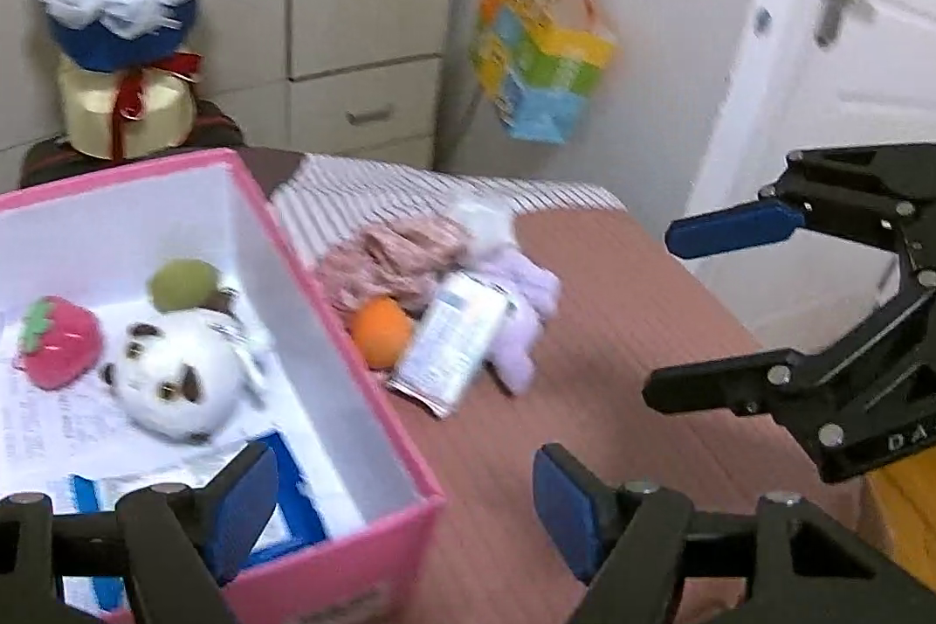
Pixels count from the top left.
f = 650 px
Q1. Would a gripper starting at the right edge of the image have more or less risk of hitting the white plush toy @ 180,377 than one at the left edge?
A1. less

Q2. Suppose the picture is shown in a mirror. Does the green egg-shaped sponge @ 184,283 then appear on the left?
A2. no

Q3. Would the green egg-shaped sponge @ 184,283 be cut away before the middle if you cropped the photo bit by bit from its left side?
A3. yes

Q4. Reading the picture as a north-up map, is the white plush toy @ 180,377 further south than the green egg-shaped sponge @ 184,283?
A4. yes

